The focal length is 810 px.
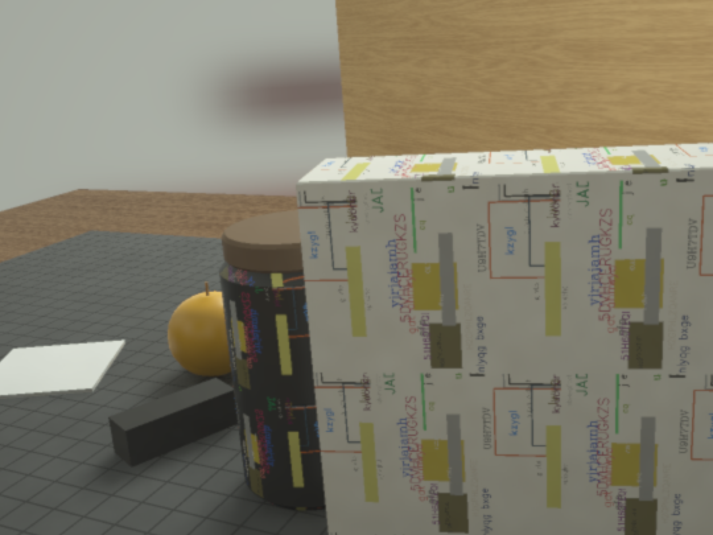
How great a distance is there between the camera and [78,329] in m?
0.73

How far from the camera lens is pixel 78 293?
0.84 metres

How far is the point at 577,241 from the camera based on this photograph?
30.1 centimetres

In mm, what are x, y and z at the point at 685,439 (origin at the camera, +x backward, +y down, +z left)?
(-317, 68, -130)

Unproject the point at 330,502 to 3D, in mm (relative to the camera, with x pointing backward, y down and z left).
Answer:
(-354, 102, 11)

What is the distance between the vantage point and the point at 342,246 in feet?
1.04

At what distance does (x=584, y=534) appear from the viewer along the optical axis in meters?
0.34

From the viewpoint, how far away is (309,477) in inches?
16.62

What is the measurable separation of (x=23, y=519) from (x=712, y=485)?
1.155 ft

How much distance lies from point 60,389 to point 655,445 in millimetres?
442

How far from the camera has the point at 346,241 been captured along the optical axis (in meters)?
0.32

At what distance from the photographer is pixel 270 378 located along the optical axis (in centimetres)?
40.9

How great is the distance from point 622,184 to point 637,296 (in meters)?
0.04
